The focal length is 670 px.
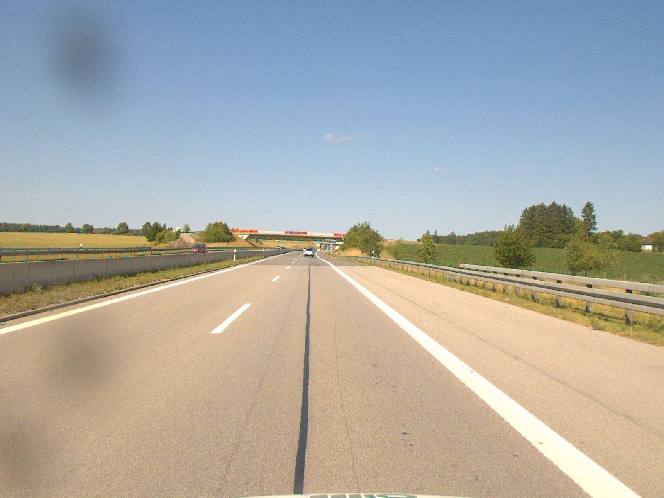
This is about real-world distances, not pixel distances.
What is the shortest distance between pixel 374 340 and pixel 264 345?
192cm

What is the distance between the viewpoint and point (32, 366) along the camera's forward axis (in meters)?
8.38

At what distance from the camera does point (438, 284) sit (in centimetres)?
2738

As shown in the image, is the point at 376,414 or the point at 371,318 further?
the point at 371,318

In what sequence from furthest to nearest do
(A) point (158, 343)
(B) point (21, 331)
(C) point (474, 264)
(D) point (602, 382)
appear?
(C) point (474, 264) > (B) point (21, 331) > (A) point (158, 343) > (D) point (602, 382)

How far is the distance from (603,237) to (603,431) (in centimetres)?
7656

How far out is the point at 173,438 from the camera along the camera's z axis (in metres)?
5.27

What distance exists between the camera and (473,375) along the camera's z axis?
827 cm

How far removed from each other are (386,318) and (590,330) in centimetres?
406

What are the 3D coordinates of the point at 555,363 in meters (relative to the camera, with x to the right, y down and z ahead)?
(3.03, 1.48, 9.12)

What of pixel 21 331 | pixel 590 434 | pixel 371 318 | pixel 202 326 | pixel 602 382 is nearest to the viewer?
pixel 590 434

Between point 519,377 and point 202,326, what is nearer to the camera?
point 519,377

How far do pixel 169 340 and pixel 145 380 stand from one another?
10.8ft

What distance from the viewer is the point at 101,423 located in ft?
18.8

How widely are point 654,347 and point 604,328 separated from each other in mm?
2481

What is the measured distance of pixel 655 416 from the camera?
6252 mm

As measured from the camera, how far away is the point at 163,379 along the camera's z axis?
7.58m

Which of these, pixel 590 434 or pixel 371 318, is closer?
pixel 590 434

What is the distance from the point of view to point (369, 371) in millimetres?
8358

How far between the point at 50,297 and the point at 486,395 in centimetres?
1344

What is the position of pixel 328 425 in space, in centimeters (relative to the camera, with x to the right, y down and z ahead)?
(-3, 147, 585)

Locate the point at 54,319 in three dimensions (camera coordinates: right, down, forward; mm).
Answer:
(-5621, 1357, 13543)

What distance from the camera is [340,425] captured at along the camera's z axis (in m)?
5.86
